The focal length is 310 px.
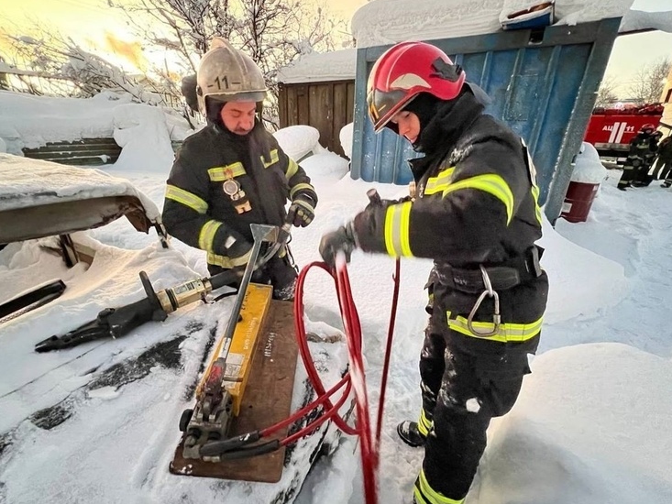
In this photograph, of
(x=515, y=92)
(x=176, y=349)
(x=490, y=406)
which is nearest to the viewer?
(x=490, y=406)

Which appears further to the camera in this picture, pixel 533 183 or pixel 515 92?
pixel 515 92

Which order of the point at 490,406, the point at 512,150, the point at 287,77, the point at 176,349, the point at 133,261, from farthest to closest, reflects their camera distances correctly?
the point at 287,77 → the point at 133,261 → the point at 176,349 → the point at 490,406 → the point at 512,150

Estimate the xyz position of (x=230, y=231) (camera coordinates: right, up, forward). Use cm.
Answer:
(-62, 12, 179)

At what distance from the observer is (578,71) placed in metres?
3.72

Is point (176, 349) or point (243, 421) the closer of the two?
point (243, 421)

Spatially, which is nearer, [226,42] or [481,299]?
[481,299]

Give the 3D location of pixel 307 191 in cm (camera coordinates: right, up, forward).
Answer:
(-22, 46, 233)

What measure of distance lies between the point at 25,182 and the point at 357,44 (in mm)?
4916

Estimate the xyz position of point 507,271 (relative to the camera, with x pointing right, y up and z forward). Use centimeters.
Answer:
(66, -8, 118)

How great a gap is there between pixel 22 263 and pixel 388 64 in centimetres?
398

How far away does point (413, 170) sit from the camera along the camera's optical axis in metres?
1.42

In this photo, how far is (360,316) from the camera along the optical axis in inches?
115

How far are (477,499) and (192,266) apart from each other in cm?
320

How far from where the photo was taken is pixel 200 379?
4.54ft

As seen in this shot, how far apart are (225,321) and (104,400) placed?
24.5 inches

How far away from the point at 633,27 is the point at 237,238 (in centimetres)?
563

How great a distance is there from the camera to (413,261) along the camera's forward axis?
378 centimetres

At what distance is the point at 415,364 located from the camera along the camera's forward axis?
8.12ft

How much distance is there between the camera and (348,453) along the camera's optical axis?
1.40m

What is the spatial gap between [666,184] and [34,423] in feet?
43.2

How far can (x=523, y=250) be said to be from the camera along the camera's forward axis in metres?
1.20

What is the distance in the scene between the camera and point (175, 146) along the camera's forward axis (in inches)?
395
